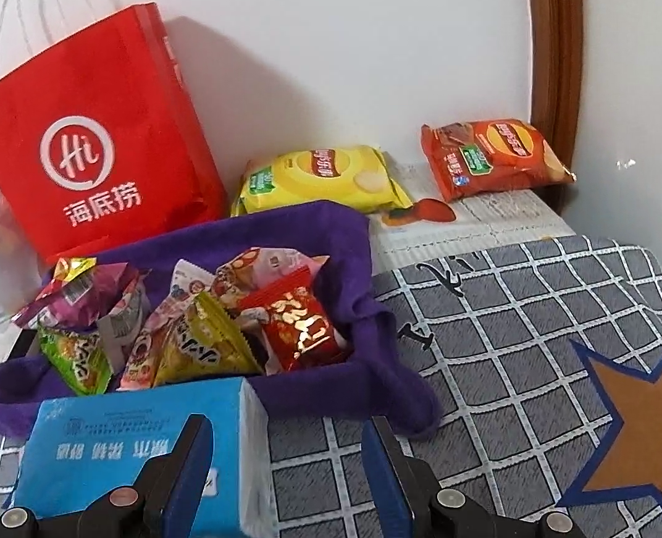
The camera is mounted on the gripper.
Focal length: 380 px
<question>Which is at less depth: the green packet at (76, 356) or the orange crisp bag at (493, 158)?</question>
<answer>green packet</answer>
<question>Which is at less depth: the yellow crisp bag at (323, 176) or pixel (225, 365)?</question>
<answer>pixel (225, 365)</answer>
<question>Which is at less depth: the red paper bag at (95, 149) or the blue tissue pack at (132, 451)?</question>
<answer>blue tissue pack</answer>
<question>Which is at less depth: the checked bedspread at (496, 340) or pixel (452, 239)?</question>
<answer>checked bedspread at (496, 340)</answer>
